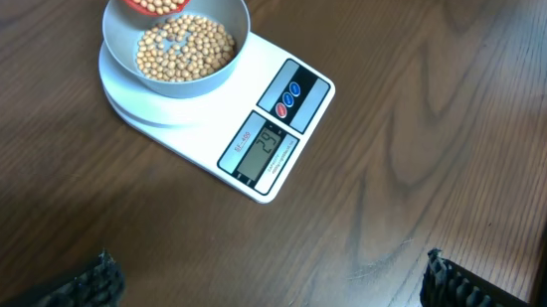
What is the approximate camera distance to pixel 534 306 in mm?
305

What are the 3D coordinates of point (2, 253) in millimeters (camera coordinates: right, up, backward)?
(-232, -86, -273)

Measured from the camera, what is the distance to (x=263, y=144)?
1.027 feet

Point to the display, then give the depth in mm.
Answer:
(265, 145), 313 mm

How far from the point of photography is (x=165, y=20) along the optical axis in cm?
31.9

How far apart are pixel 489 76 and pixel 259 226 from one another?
1.106ft

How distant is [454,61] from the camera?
1.307 feet

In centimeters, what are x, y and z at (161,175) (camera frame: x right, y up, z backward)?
(-10.8, -2.1, -31.1)

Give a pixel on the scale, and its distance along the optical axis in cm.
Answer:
(274, 122), 32.2 cm

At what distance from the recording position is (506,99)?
0.387 m

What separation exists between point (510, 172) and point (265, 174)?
27.6cm

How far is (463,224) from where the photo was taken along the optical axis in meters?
0.327

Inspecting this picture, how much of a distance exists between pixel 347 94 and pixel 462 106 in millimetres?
140

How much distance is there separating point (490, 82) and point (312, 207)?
0.278 meters

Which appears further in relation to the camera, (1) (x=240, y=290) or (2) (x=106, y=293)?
(1) (x=240, y=290)

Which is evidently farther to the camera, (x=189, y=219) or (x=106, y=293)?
(x=189, y=219)

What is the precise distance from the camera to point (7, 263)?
27.0 centimetres

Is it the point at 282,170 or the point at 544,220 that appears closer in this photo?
the point at 282,170

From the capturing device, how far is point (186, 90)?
280 mm
